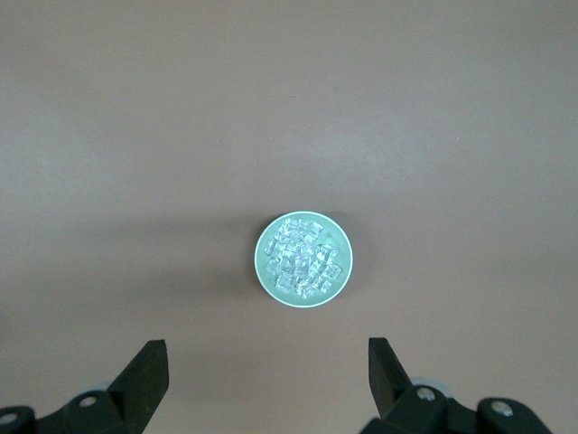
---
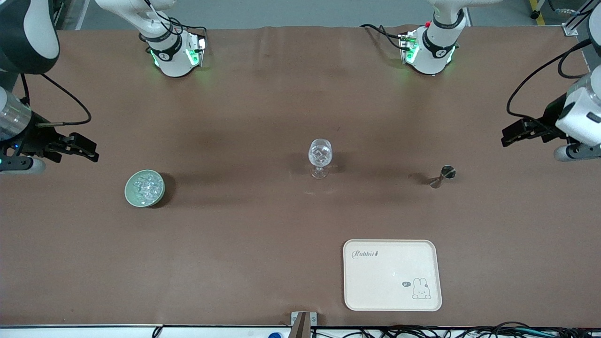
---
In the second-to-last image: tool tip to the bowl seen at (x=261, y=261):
34.1 cm
